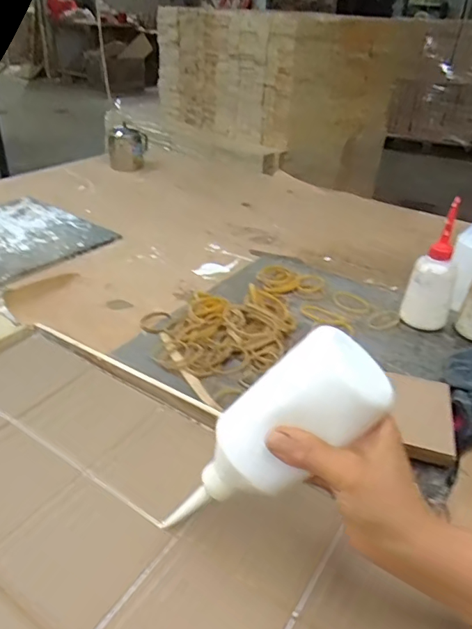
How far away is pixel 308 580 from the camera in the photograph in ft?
1.207

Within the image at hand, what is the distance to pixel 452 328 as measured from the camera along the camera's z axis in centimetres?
67.0

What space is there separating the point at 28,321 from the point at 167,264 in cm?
26.4

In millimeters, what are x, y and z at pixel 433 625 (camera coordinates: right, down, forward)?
(142, 225, 346)

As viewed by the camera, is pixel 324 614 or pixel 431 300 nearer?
pixel 324 614

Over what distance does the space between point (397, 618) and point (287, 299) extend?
17.86 inches

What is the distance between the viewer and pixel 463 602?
29.6 centimetres

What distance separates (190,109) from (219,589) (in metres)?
2.012

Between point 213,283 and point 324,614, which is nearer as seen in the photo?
point 324,614

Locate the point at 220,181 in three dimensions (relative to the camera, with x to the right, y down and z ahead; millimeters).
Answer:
(-40, -336, 1216)

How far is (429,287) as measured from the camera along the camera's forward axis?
2.108 feet

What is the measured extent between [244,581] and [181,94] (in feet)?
6.698

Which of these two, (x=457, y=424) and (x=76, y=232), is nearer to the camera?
(x=457, y=424)

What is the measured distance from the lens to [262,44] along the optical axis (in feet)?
5.368

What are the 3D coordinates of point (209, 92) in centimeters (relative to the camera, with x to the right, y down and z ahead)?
(-10.6, -88.3, 190.6)

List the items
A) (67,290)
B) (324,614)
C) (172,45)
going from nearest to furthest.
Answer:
1. (324,614)
2. (67,290)
3. (172,45)

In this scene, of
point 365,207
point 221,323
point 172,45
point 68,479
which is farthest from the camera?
point 172,45

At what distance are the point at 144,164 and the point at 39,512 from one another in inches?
41.91

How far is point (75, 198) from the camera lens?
42.08 inches

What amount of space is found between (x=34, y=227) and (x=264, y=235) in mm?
437

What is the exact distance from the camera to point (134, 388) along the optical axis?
537mm

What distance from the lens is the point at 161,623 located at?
13.31 inches

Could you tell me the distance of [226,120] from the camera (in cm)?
187.8
